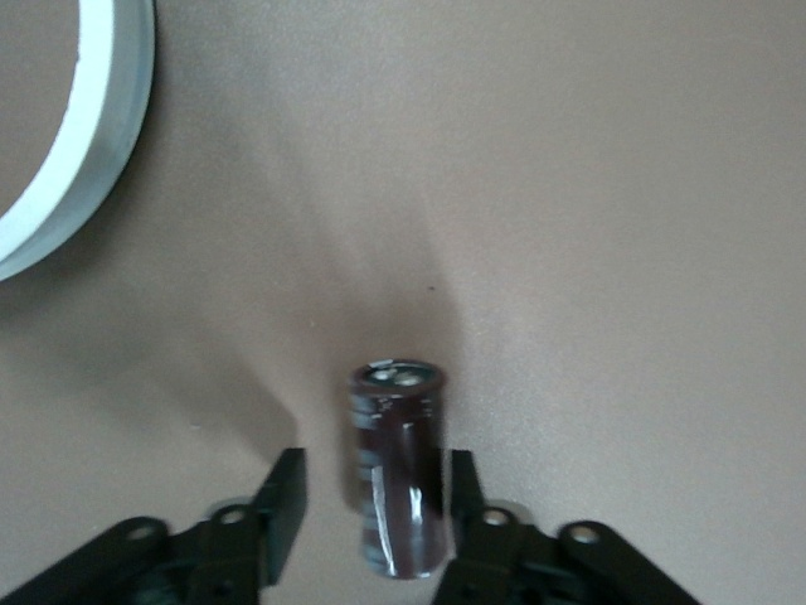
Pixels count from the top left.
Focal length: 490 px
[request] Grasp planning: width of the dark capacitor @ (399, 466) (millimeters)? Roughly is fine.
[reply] roughly 24 mm
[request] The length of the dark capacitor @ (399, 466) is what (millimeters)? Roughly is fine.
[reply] roughly 64 mm
